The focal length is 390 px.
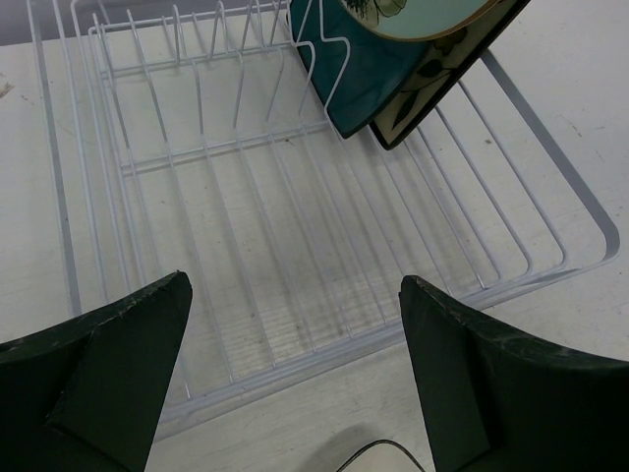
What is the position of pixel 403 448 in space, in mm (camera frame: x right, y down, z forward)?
(63, 137, 251)

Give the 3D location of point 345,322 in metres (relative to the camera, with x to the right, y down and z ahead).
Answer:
(0.030, 0.065, 0.304)

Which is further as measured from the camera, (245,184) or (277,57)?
(277,57)

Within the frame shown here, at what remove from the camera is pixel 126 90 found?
0.36 meters

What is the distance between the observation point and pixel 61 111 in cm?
34.3

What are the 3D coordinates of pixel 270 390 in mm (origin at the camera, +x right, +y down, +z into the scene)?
(-26, 110, 281)

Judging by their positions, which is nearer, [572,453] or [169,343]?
[572,453]

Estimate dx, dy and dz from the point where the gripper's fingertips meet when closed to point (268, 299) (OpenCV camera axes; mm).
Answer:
(-25, 30, 156)

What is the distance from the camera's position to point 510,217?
36.5 centimetres

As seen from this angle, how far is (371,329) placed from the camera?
30.7 cm

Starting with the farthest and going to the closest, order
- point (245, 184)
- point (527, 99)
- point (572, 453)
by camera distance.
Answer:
point (527, 99)
point (245, 184)
point (572, 453)

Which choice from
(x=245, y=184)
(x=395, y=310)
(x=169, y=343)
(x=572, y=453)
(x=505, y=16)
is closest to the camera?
(x=572, y=453)

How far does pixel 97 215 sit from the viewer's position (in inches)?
12.29

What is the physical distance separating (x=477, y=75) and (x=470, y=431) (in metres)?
0.44

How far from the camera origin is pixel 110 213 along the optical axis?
314 millimetres

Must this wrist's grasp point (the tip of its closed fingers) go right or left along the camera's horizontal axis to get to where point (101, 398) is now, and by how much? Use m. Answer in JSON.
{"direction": "left", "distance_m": 0.042}

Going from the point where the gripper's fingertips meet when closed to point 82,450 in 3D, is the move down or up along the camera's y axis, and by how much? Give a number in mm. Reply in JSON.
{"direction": "down", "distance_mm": 29}

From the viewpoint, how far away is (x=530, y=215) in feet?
1.21

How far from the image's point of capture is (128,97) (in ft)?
1.17

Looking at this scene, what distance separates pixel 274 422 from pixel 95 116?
0.982 ft

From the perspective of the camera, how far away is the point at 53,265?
0.963ft

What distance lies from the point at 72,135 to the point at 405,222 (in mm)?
305

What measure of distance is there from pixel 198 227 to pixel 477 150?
283mm

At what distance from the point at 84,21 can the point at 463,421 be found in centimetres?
45.5

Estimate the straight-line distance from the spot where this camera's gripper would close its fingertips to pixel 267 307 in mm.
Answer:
160

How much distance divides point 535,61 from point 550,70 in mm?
21

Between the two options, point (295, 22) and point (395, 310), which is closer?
point (395, 310)
